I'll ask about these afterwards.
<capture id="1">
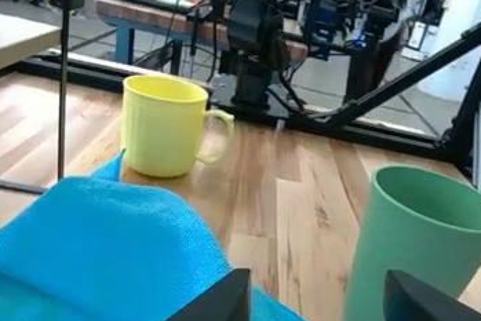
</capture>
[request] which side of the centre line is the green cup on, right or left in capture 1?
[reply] right
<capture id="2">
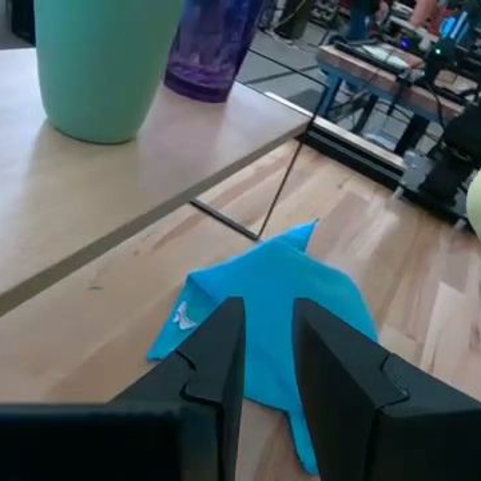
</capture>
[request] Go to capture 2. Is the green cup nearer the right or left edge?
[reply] left
